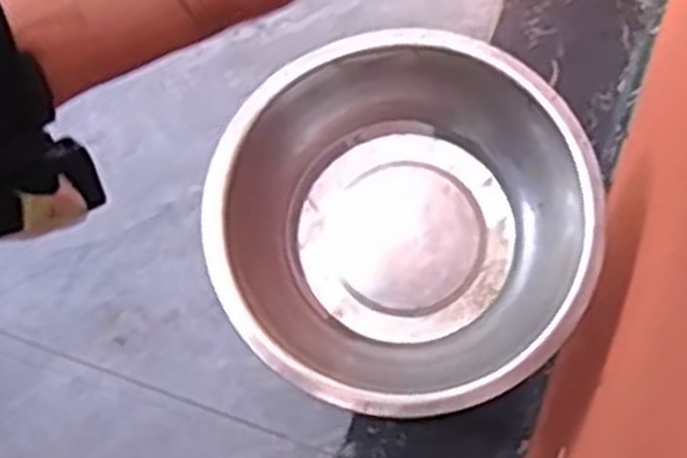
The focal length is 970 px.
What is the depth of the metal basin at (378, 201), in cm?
93.5
